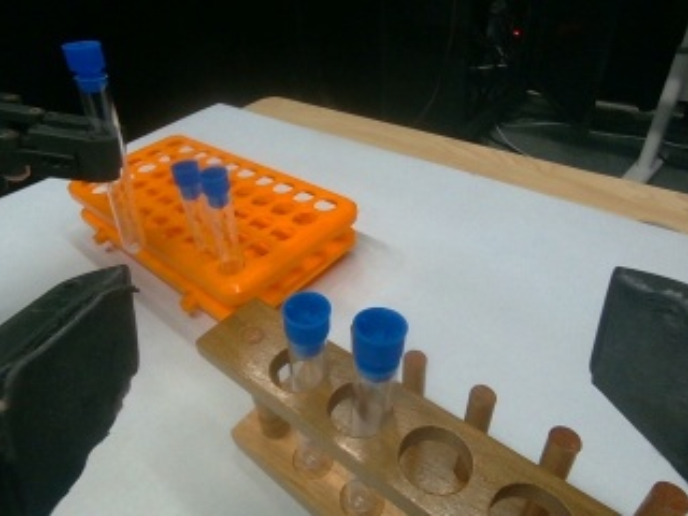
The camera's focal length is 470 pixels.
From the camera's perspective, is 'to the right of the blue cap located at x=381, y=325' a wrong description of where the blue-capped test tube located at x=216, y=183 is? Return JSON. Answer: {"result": "yes"}
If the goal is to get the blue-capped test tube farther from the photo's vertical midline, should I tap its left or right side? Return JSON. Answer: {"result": "right"}
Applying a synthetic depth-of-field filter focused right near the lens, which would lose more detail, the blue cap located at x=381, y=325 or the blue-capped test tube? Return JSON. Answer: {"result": "the blue-capped test tube"}
